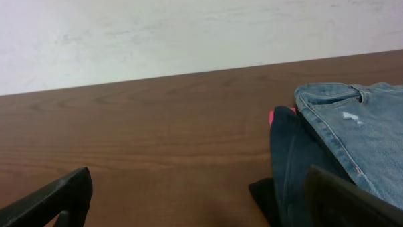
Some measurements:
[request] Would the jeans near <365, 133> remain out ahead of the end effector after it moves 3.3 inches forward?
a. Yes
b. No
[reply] a
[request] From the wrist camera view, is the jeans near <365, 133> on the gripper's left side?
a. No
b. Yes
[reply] a
